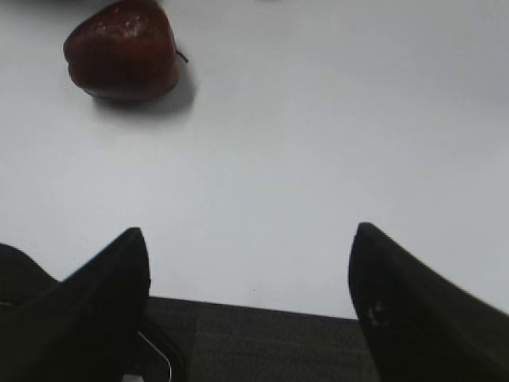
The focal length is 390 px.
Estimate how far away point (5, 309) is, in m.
0.260
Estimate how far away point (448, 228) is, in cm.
31.5
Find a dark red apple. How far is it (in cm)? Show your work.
Location: (124, 52)
Endpoints: (72, 81), (172, 33)
Size in the image = √((172 − 72)² + (81 − 33)²) = 111 px
Actual size ≈ 8.2 cm
Depth = focal length × actual size ÷ size in the image = 390 × 8.2 ÷ 111 = 28.8 cm
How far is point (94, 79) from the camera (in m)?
0.280
